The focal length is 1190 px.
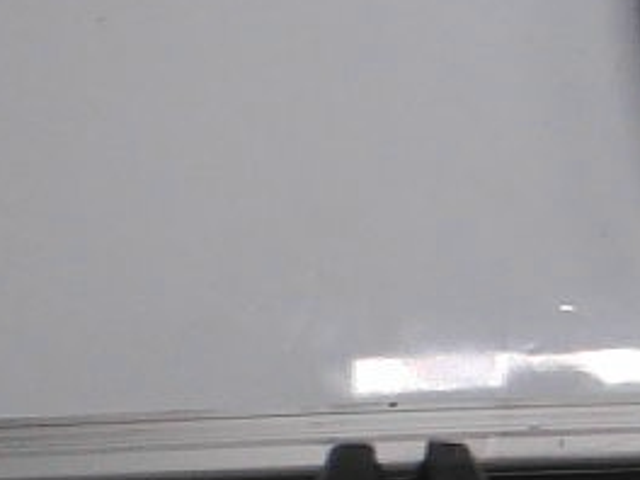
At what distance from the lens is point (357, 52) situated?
36.4 centimetres

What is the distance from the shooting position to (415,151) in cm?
35.8

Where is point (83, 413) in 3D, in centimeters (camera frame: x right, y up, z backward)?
(-6.5, -4.8, -34.0)

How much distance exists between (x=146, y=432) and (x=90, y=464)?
0.055 feet

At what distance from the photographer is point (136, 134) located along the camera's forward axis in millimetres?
357

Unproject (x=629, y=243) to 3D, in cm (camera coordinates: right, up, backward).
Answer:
(9.3, -0.1, -35.5)

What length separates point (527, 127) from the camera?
36.1cm

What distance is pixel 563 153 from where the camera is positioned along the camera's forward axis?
1.180ft

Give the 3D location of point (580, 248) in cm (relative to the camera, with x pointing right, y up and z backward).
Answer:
(7.8, -0.3, -35.4)

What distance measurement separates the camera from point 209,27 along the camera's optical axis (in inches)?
14.36

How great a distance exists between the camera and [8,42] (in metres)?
0.362

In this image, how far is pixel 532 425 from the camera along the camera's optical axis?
1.121ft

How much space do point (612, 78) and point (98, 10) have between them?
0.159 m

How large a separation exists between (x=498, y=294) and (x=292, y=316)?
0.061 metres

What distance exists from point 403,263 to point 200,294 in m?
0.060

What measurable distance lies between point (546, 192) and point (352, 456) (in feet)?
0.837

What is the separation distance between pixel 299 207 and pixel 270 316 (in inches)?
1.31

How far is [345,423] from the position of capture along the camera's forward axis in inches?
13.40
